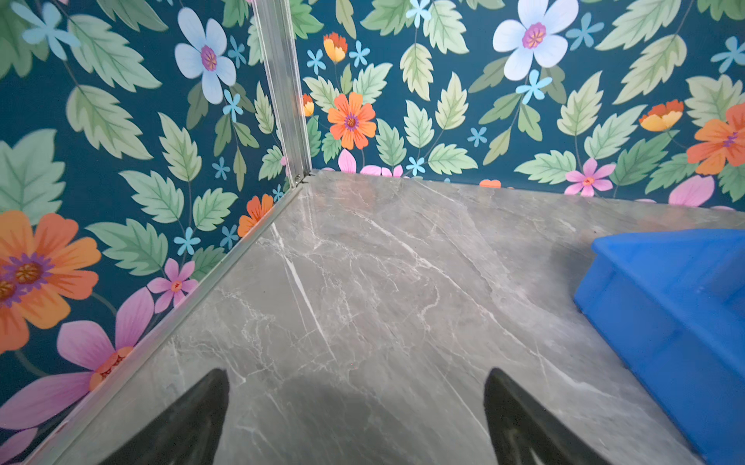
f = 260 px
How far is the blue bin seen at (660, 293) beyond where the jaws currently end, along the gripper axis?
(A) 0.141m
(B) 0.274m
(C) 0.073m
C
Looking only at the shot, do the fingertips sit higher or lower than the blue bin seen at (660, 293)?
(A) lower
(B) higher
A
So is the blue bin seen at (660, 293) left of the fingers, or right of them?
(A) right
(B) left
A
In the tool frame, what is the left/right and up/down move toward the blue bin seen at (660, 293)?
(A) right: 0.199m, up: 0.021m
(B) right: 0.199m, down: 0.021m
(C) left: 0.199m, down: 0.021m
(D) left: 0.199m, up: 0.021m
B
